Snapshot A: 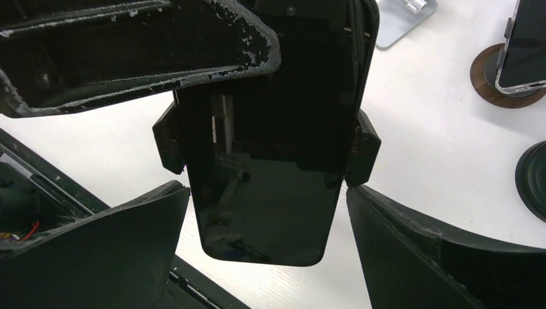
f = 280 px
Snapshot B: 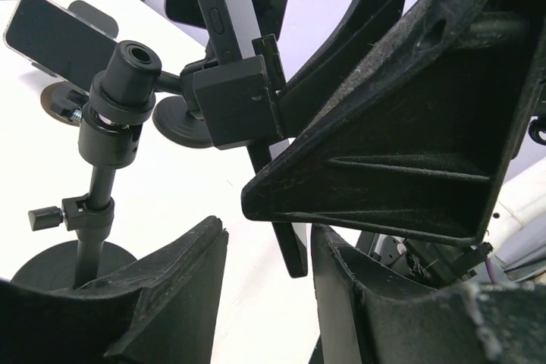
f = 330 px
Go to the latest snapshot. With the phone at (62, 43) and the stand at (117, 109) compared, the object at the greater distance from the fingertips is the phone.
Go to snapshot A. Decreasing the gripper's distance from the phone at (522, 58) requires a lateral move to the right.
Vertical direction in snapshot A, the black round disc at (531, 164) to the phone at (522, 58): up.
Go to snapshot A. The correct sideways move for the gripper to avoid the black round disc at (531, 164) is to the left.
